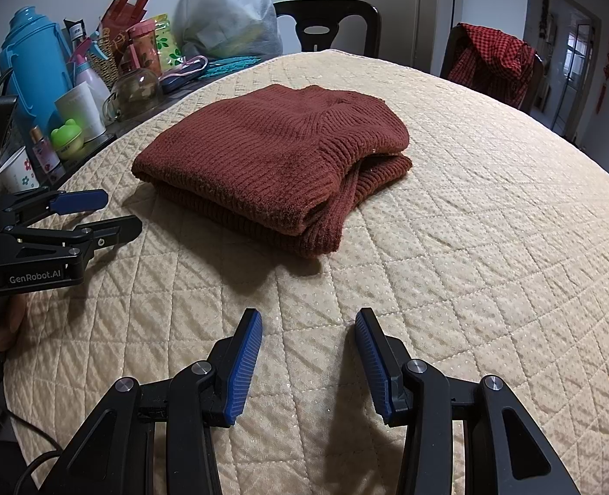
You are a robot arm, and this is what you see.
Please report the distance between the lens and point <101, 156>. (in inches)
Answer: The camera is 10.5 in from point <101, 156>.
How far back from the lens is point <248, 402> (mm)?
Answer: Roughly 101 mm.
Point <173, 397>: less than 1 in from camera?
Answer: no
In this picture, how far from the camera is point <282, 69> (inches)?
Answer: Roughly 17.2 in.
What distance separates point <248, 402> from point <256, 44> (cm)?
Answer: Approximately 83.1 cm.
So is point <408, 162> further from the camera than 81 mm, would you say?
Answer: yes
